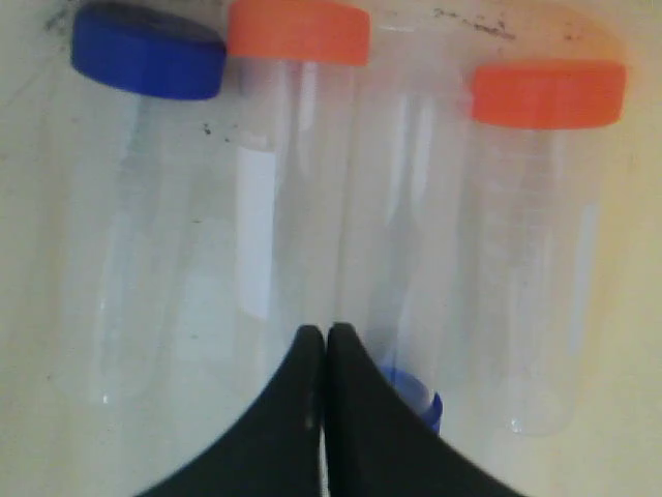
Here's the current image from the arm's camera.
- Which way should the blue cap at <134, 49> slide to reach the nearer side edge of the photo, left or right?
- Left
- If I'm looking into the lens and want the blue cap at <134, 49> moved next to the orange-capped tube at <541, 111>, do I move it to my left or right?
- Left
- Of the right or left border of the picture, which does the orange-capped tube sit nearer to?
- Right
